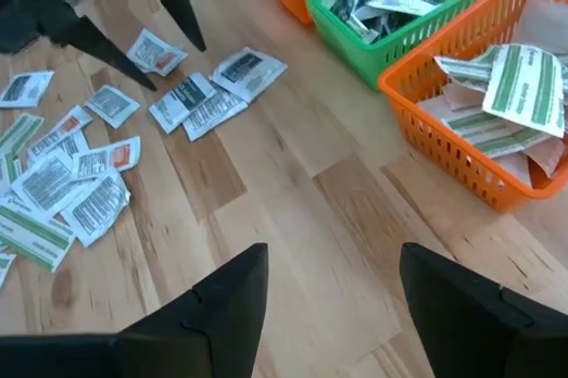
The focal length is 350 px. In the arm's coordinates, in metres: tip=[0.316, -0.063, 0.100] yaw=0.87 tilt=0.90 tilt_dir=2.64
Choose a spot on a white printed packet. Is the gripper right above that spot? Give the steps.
White printed packet: pixel (250, 70)
Where the gripper would land: (371, 319)
Gap right in the picture ≈ -0.088 m
Gap up in the picture ≈ 0.218 m
Picture right, in the arm's axes = (cos(yaw), sin(yaw)) = (cos(0.87), sin(0.87)) = (0.645, 0.764)
Picture up, in the arm's axes = (-sin(yaw), cos(yaw)) = (-0.764, 0.645)
Move = gap right × picture right + gap up × picture up = -0.088 × (0.645, 0.764) + 0.218 × (-0.764, 0.645) = (-0.223, 0.073) m
New position = tip + move = (0.316, -0.063) + (-0.223, 0.073) = (0.093, 0.010) m
Distance to move = √((-0.223)² + 0.073²) = 0.235 m
Lined up (within 0.02 m)? 0.235 ≥ 0.02, so no
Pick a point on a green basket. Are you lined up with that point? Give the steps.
Green basket: pixel (368, 58)
Where the gripper would land: (371, 319)
Gap right in the picture ≈ 0.017 m
Gap up in the picture ≈ 0.157 m
Picture right, in the arm's axes = (cos(yaw), sin(yaw)) = (cos(0.87), sin(0.87)) = (0.645, 0.764)
Picture up, in the arm's axes = (-sin(yaw), cos(yaw)) = (-0.764, 0.645)
Move = gap right × picture right + gap up × picture up = 0.017 × (0.645, 0.764) + 0.157 × (-0.764, 0.645) = (-0.109, 0.114) m
New position = tip + move = (0.316, -0.063) + (-0.109, 0.114) = (0.207, 0.051) m
Distance to move = √((-0.109)² + 0.114²) = 0.158 m
Lined up (within 0.02 m)? 0.158 ≥ 0.02, so no
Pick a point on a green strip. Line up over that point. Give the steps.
Green strip: pixel (13, 216)
Where the gripper would land: (371, 319)
Gap right in the picture ≈ -0.286 m
Gap up in the picture ≈ 0.090 m
Picture right, in the arm's axes = (cos(yaw), sin(yaw)) = (cos(0.87), sin(0.87)) = (0.645, 0.764)
Picture up, in the arm's axes = (-sin(yaw), cos(yaw)) = (-0.764, 0.645)
Move = gap right × picture right + gap up × picture up = -0.286 × (0.645, 0.764) + 0.090 × (-0.764, 0.645) = (-0.253, -0.160) m
New position = tip + move = (0.316, -0.063) + (-0.253, -0.160) = (0.063, -0.223) m
Distance to move = √((-0.253)² + (-0.160)²) = 0.299 m
Lined up before moving (within 0.02 m)? 0.299 ≥ 0.02, so no
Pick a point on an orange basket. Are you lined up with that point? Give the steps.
Orange basket: pixel (414, 79)
Where the gripper would land: (371, 319)
Gap right in the picture ≈ 0.044 m
Gap up in the picture ≈ 0.140 m
Picture right, in the arm's axes = (cos(yaw), sin(yaw)) = (cos(0.87), sin(0.87)) = (0.645, 0.764)
Picture up, in the arm's axes = (-sin(yaw), cos(yaw)) = (-0.764, 0.645)
Move = gap right × picture right + gap up × picture up = 0.044 × (0.645, 0.764) + 0.140 × (-0.764, 0.645) = (-0.079, 0.124) m
New position = tip + move = (0.316, -0.063) + (-0.079, 0.124) = (0.237, 0.061) m
Distance to move = √((-0.079)² + 0.124²) = 0.147 m
Lined up (within 0.02 m)? 0.147 ≥ 0.02, so no
